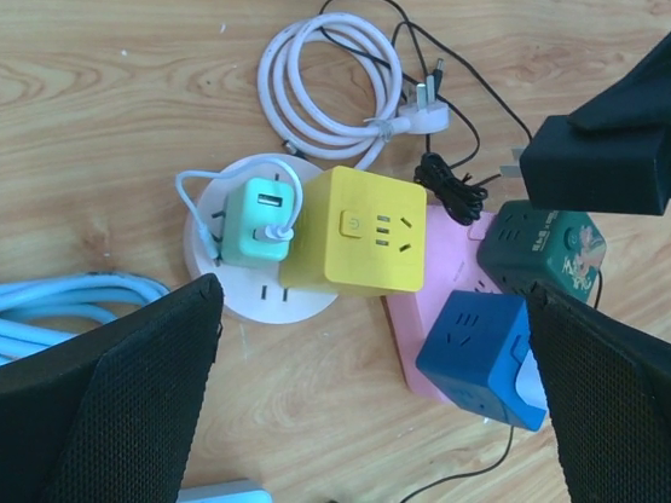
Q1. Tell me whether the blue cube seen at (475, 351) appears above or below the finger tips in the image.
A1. below

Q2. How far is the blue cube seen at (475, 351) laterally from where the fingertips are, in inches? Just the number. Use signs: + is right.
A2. 2.3

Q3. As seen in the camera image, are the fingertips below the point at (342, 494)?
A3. no

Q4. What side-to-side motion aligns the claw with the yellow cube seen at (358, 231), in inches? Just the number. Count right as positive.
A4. -0.3

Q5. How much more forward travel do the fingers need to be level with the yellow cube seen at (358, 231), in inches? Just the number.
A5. 3.2

